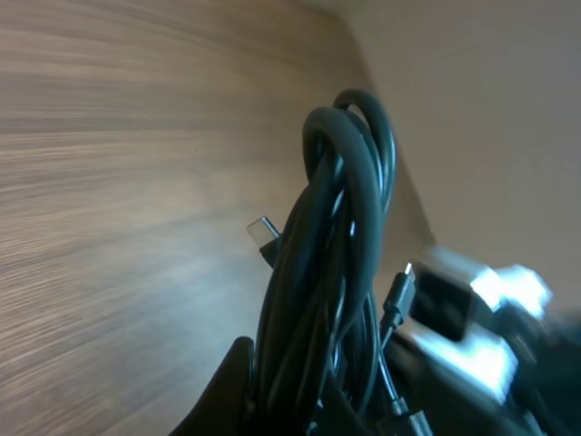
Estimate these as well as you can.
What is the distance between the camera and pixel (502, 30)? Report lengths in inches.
28.9 inches.
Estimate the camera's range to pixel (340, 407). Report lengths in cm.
6.1 centimetres.
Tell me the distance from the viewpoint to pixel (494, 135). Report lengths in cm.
77.7 centimetres.
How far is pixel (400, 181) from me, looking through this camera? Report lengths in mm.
827 millimetres.
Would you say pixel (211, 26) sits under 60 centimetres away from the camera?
Yes.
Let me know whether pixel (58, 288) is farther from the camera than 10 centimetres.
Yes.
